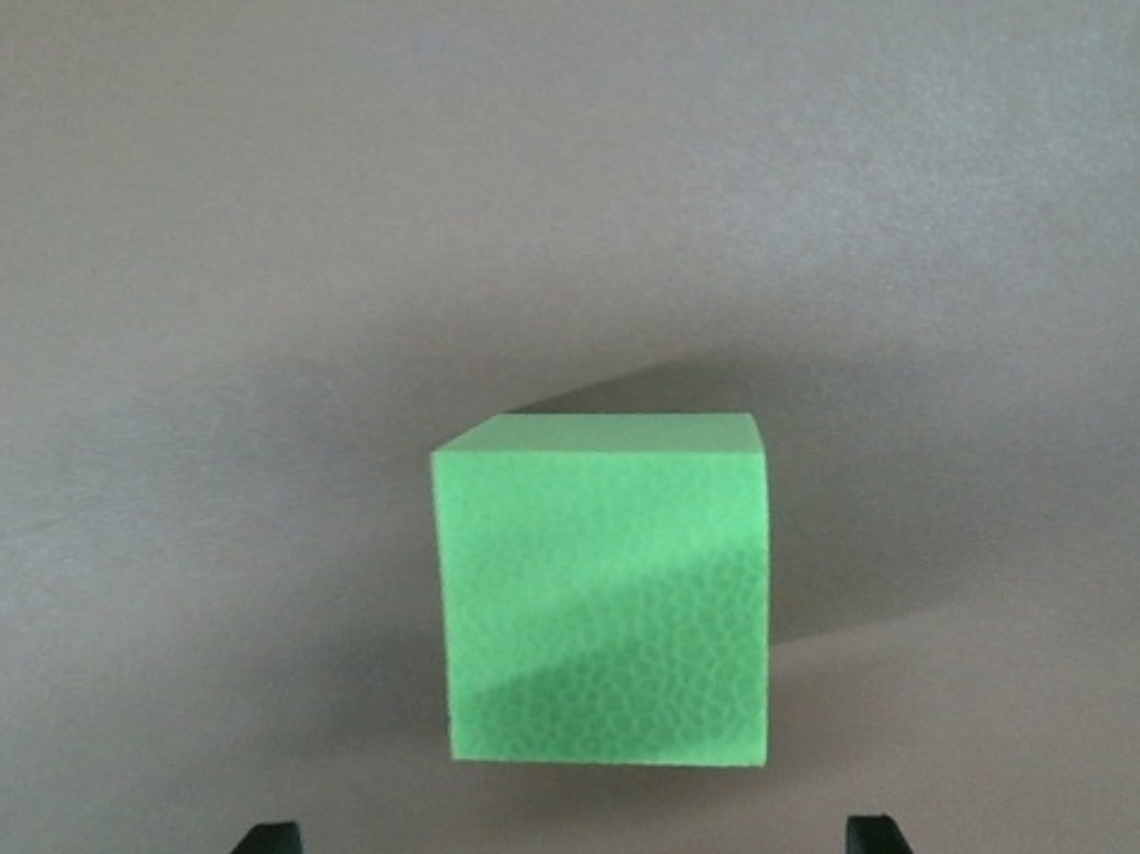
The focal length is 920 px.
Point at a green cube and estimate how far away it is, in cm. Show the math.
Position in the image: (605, 591)
Opposite edges: (441, 591), (769, 591)
Size in pixels = 769 - 441 = 328 px
Physical size: about 6.0 cm
Depth = focal length * physical size / size in pixels = 920 * 6.0 / 328 = 16.8 cm
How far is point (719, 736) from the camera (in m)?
0.171
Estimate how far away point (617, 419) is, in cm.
20.9
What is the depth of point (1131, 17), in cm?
19.2
